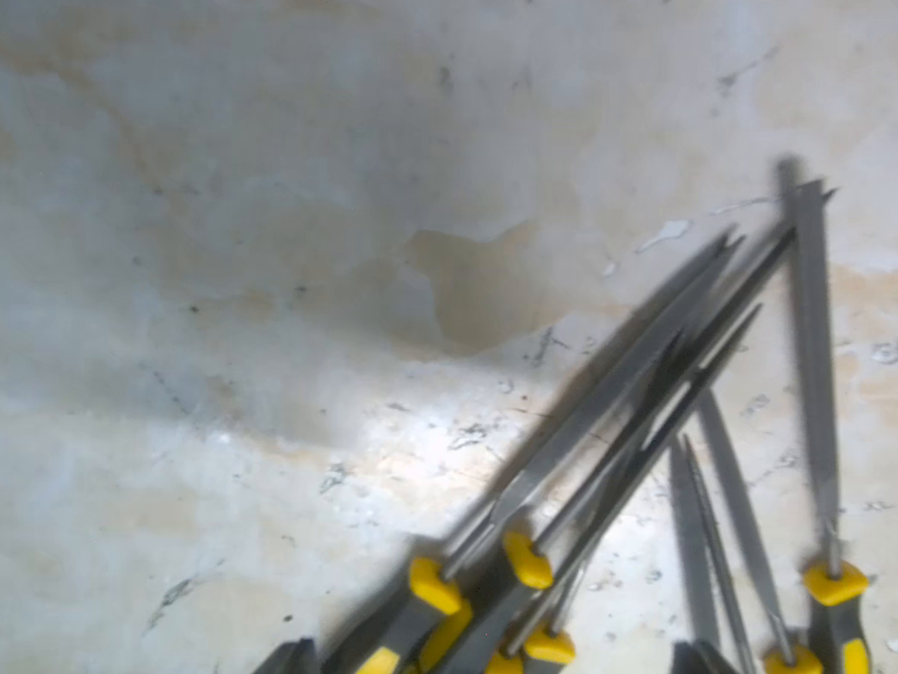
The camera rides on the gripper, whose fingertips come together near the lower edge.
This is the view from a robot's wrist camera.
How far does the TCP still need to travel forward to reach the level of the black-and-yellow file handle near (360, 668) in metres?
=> Around 0.031 meters to go.
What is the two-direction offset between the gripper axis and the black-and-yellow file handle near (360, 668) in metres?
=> The offset is 0.040 meters left and 0.044 meters down.
